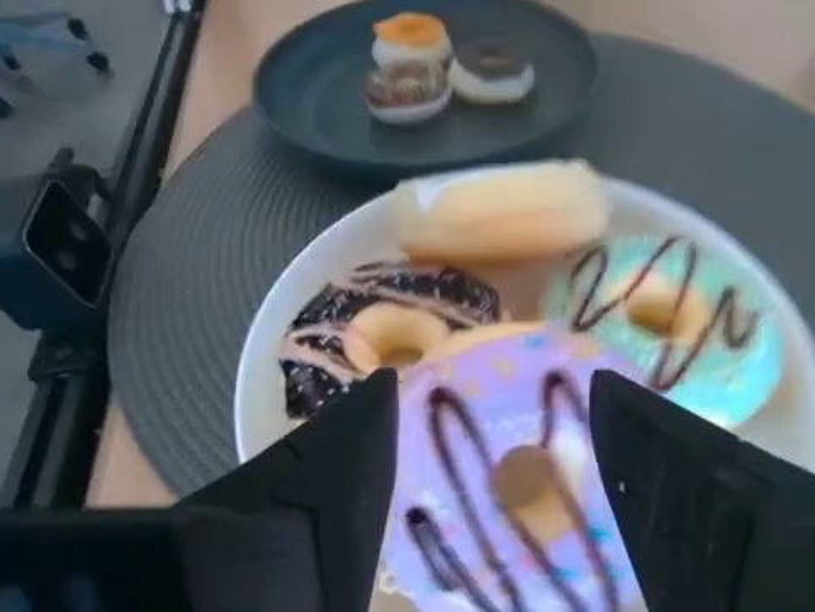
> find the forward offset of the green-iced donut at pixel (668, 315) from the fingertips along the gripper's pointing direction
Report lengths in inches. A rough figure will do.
3 inches or so.
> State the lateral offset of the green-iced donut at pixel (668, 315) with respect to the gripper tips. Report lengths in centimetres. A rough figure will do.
Looks like 7 centimetres to the right.
